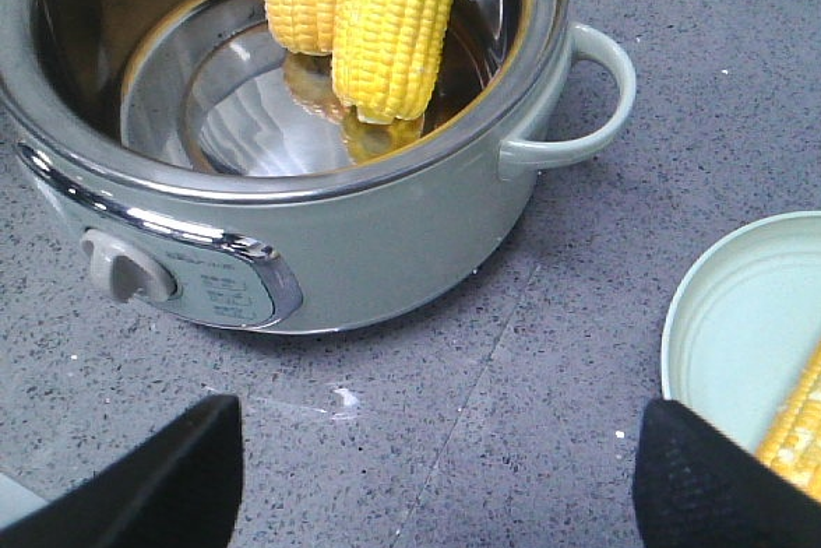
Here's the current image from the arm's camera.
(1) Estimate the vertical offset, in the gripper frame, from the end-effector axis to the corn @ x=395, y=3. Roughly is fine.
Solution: 7 cm up
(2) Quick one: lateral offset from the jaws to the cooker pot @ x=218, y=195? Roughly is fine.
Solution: 8 cm to the left
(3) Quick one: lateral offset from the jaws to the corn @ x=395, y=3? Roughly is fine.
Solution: 2 cm to the left
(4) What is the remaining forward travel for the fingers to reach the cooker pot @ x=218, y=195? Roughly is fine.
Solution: roughly 13 cm
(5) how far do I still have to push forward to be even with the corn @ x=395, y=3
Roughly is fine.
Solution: roughly 22 cm
